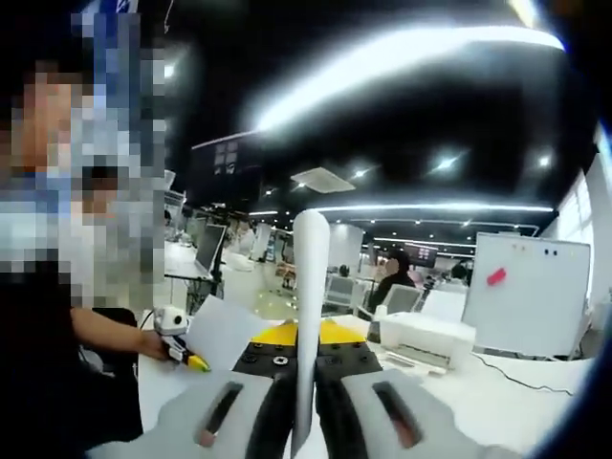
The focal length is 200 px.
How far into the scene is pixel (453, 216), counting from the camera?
About 402.1 cm
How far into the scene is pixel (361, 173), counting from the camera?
About 331.1 cm
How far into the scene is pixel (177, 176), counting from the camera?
About 440.3 cm
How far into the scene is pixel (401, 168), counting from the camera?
About 299.7 cm
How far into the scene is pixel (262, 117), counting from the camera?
About 243.1 cm
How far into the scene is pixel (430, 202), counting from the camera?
About 357.5 cm
